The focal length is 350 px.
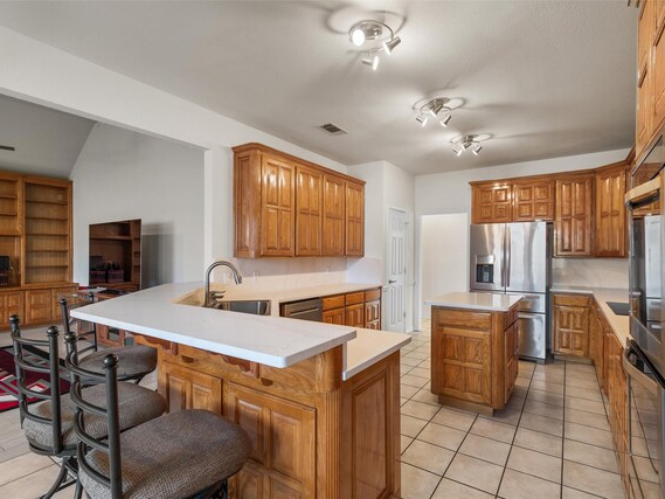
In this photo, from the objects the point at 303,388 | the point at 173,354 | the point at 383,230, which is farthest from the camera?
the point at 383,230

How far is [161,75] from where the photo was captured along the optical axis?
281 centimetres

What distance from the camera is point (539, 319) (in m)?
4.20

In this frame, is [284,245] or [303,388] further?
[284,245]

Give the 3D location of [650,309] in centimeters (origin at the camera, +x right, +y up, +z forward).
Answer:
(116, -22, 120)

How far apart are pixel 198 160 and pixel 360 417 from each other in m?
4.06

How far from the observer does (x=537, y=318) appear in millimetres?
4224

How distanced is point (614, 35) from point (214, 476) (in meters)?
3.17

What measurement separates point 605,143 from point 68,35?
5.45m

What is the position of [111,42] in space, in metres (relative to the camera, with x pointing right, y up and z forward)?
(-1.47, 1.38, 2.39)

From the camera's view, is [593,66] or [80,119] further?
[80,119]

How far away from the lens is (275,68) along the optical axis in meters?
2.66

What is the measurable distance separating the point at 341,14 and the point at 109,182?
5505 millimetres

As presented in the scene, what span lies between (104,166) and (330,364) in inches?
257

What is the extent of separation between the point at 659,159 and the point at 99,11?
2.82 m

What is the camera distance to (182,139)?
3276mm

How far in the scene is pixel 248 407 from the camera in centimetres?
150

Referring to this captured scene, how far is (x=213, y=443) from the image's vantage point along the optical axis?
116 centimetres

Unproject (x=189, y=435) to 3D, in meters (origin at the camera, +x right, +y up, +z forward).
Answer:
(-0.48, -0.63, 1.21)

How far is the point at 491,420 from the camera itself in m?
2.77

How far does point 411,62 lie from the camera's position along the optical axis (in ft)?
8.25

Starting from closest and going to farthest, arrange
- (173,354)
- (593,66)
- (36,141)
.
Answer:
(173,354) < (593,66) < (36,141)

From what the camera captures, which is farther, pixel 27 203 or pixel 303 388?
pixel 27 203
